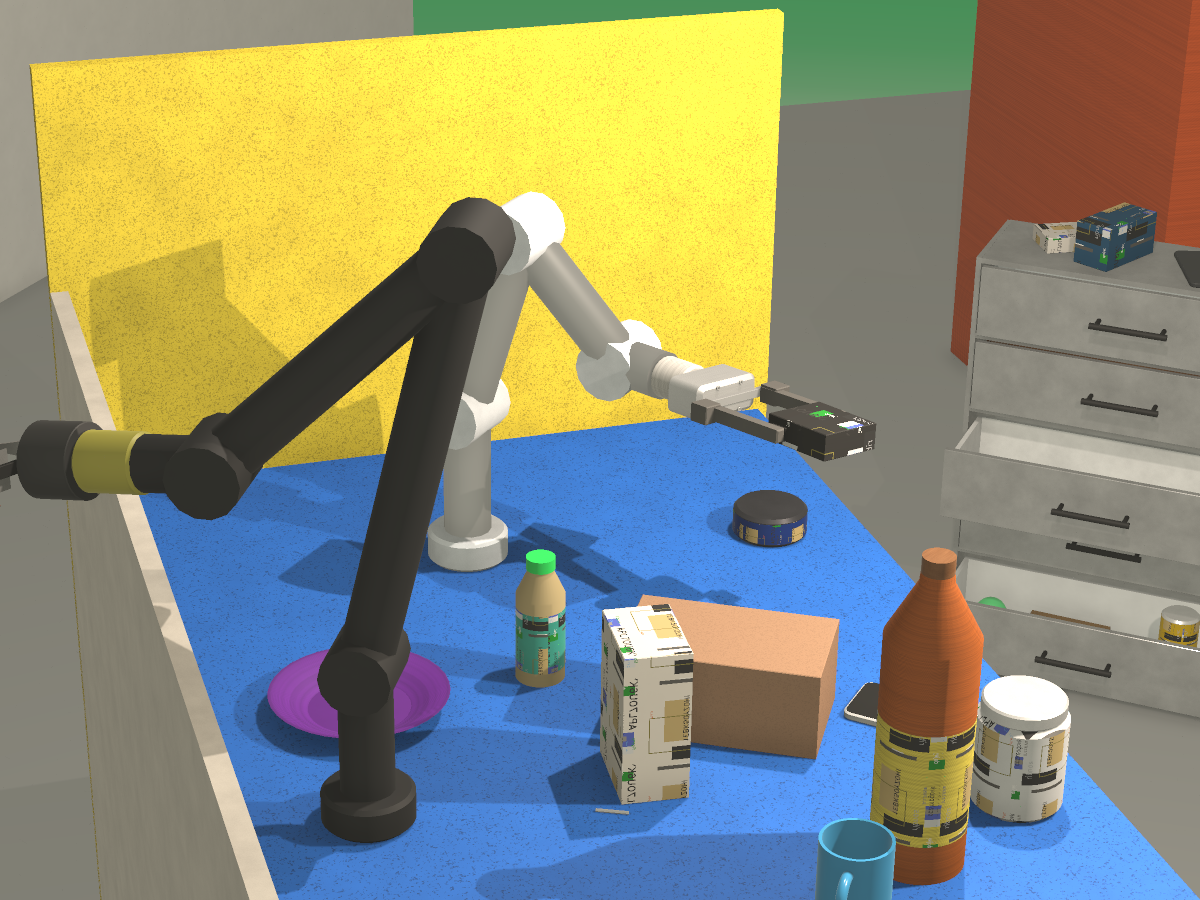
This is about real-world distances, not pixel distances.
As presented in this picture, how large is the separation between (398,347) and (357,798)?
1.504 feet

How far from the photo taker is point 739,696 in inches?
97.27

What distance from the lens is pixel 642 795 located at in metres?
2.40

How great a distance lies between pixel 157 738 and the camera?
232.3cm

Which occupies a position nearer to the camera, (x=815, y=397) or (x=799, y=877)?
(x=799, y=877)

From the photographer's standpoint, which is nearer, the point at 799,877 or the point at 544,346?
the point at 799,877

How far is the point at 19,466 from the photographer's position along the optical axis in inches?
87.51

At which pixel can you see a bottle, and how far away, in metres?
(540, 623), 2.567 metres

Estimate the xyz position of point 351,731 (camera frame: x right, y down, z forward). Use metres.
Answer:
(-0.225, 0.255, 2.310)

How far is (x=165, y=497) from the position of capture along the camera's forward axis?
298.2 centimetres

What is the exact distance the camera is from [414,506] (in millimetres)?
2203

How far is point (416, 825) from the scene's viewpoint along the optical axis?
236.8cm

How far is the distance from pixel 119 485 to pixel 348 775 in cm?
35.2

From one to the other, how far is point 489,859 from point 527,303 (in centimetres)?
93.3

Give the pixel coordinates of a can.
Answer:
(770, 518)

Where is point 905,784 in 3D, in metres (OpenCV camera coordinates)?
(0.270, 0.295, 2.252)

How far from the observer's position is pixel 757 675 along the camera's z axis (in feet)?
8.06

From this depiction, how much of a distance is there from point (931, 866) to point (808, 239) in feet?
13.71

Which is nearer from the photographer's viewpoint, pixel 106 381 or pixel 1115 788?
pixel 106 381
